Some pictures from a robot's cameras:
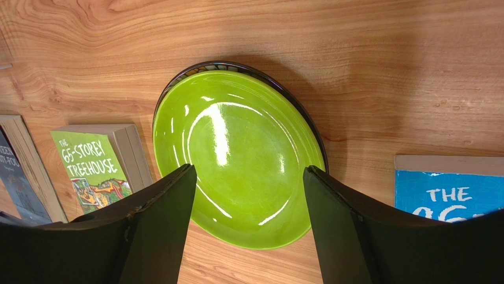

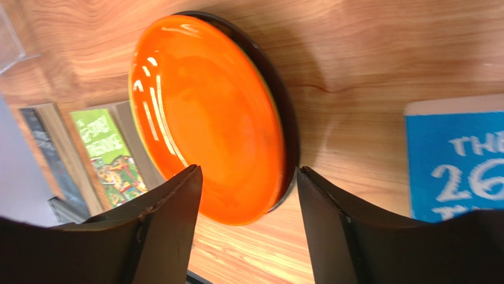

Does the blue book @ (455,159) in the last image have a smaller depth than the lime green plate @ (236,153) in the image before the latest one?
yes

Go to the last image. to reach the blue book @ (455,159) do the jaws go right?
yes

